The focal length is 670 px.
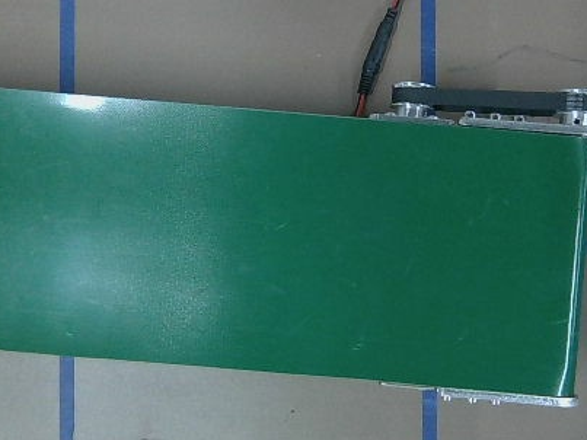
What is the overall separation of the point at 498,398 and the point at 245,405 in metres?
0.17

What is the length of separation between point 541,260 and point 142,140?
0.24 metres

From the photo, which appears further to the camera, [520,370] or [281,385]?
[281,385]

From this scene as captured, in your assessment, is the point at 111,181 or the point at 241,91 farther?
the point at 241,91

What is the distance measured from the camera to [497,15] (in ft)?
1.44

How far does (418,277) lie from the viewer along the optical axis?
381 mm

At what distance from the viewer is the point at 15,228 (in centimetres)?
40.9

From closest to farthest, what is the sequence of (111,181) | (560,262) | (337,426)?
(560,262)
(111,181)
(337,426)

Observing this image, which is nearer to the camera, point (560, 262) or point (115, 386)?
point (560, 262)

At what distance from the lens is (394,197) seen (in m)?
0.38

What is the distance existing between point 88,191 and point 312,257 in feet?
0.44

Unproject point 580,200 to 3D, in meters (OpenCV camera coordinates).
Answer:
(0.163, -0.011, 0.369)

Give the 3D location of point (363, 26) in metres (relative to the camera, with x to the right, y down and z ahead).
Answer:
(0.047, -0.129, 0.447)

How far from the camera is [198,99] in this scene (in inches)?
18.08

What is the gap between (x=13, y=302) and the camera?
0.41 metres

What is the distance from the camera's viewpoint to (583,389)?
43.4 centimetres

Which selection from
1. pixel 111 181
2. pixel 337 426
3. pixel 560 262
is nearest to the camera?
pixel 560 262

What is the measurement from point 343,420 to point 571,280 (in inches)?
7.07

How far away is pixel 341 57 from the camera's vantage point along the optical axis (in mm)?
449

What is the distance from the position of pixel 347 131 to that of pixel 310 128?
0.068 ft

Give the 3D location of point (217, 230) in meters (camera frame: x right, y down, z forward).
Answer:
(-0.043, 0.006, 0.395)

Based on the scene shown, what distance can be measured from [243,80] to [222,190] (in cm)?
9.9

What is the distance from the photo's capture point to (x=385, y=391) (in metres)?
0.45
